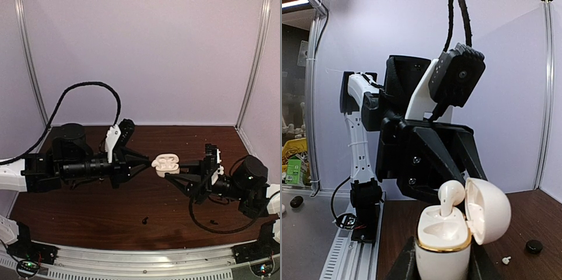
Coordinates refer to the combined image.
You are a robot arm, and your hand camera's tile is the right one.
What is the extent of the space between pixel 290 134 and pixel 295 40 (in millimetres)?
640

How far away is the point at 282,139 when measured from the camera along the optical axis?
1.078 metres

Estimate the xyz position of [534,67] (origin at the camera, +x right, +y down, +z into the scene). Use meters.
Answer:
(0.498, -0.326, 0.745)

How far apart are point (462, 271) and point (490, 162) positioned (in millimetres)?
793

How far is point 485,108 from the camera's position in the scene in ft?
2.481

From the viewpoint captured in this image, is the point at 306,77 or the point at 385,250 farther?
the point at 306,77

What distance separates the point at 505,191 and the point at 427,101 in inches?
32.12

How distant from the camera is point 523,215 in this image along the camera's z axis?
23.48 inches

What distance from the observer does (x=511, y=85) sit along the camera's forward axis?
750 mm

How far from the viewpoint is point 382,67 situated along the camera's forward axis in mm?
681

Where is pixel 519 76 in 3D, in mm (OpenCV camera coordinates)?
(415, -273, 746)

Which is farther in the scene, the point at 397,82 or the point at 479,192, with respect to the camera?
the point at 397,82

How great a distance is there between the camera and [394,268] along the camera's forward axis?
63 millimetres

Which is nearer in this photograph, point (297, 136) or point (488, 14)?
point (488, 14)

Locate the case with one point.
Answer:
[441, 241]

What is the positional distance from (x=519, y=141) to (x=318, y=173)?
872 millimetres

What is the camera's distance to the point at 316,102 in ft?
2.220

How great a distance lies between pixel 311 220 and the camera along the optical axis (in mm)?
533
